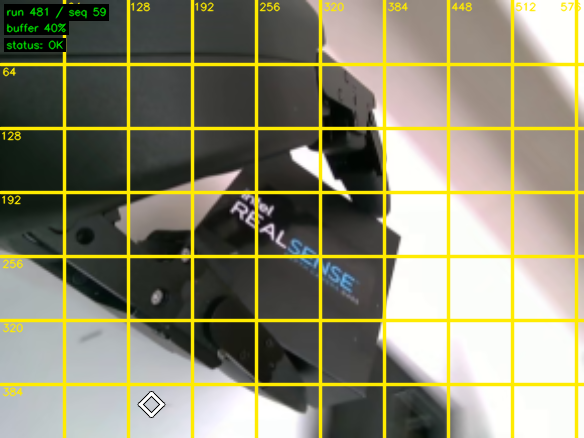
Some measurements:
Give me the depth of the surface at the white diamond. 165 mm or so.
